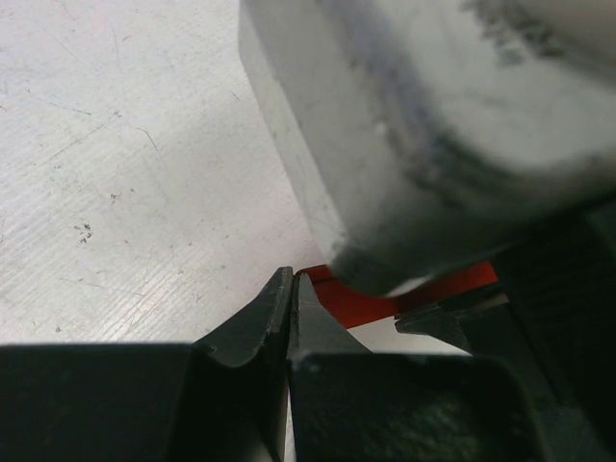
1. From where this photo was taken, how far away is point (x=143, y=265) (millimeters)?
226
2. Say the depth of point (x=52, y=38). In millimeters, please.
244
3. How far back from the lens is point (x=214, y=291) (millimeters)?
233
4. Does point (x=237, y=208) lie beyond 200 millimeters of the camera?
Yep.
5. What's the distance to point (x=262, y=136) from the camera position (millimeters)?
268
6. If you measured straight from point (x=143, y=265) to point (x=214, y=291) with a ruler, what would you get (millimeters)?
44
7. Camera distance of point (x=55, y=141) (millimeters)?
229
